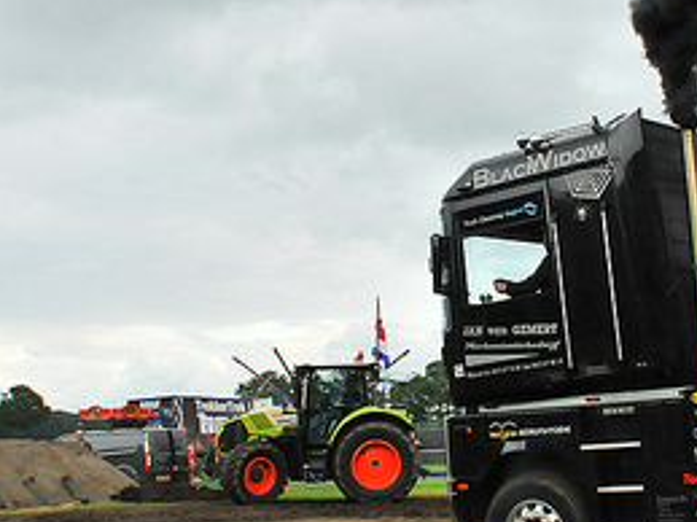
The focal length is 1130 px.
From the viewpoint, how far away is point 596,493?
318 inches

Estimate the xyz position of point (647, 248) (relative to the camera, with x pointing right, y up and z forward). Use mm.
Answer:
(2142, 86, 7943)

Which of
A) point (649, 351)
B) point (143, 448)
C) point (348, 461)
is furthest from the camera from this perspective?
point (143, 448)

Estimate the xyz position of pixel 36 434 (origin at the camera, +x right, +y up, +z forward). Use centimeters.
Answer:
(-1225, -690, 4645)

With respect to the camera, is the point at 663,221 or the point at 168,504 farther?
the point at 168,504

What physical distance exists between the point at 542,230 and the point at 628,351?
3.87 feet

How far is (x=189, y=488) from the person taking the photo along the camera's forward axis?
24.9 meters

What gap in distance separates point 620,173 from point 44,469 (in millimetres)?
19615

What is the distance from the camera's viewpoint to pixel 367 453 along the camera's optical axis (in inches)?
810

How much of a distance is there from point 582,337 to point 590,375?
283mm

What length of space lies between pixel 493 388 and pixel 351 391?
42.9 ft

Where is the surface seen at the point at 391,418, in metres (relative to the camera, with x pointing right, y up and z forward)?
(0.82, -2.91, 20.91)

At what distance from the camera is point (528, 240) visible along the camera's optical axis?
8644mm

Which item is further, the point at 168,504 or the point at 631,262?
the point at 168,504

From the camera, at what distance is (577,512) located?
26.5 feet

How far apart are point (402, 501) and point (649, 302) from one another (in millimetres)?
13248

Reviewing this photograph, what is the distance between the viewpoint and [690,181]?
8173 mm

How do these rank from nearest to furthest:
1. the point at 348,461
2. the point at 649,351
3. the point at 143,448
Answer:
the point at 649,351
the point at 348,461
the point at 143,448

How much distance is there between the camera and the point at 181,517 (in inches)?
756

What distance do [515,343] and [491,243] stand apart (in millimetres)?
825

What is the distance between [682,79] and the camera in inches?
389

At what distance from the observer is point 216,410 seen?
3165 centimetres
